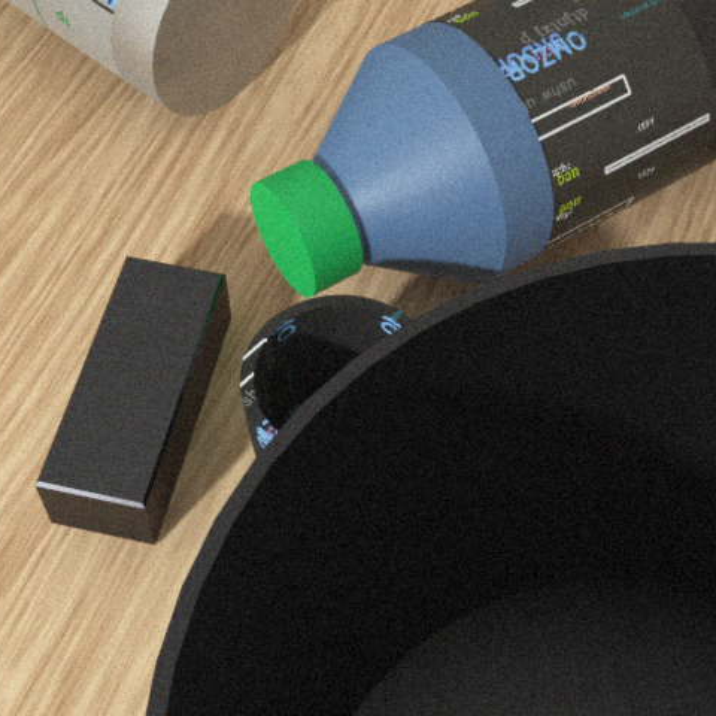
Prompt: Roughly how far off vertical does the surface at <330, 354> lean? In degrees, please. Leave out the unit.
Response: 4

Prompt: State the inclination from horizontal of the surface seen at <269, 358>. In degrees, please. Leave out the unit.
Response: 88

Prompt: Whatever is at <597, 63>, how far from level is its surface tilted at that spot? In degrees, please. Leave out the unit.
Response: 27

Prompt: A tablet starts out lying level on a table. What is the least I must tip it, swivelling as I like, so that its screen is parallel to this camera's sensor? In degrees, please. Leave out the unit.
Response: 33

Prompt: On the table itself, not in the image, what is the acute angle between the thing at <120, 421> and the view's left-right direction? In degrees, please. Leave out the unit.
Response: 77

